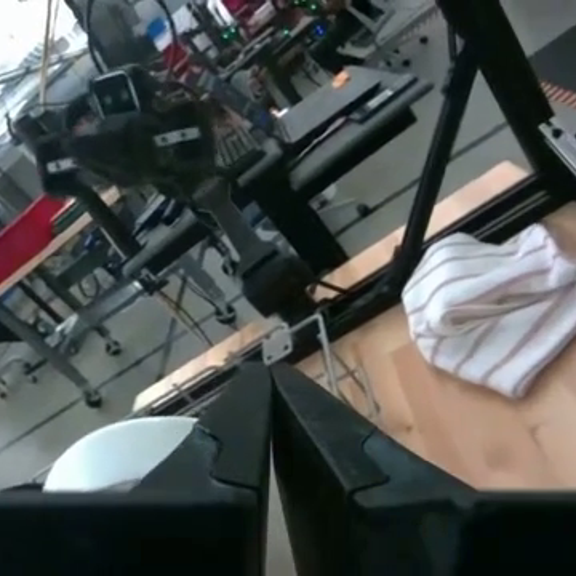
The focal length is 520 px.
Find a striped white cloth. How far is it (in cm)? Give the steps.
Pixel: (500, 301)
Edge pixels: (421, 264), (573, 335)
Size in the image = sqrt((573 - 421)^2 + (335 - 264)^2) = 168 px
True size: about 17.6 cm
Distance = focal length * true size / size in the image = 520 * 17.6 / 168 = 54.5 cm
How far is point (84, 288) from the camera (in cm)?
388.4
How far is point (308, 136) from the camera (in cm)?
124.0
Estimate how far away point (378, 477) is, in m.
0.061
